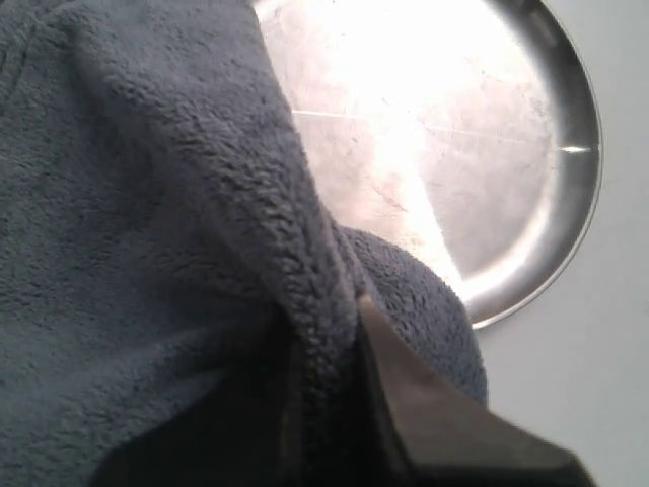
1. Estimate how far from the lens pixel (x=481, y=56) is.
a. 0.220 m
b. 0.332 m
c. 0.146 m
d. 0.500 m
b
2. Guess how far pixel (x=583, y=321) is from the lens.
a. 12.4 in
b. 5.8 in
a
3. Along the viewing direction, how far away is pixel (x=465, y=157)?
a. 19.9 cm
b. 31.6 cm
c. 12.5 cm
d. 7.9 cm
b
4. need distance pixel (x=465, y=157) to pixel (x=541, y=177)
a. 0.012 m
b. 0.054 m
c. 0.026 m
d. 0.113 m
b
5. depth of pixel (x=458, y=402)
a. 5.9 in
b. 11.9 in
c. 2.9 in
c
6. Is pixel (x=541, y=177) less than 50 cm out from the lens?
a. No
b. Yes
b
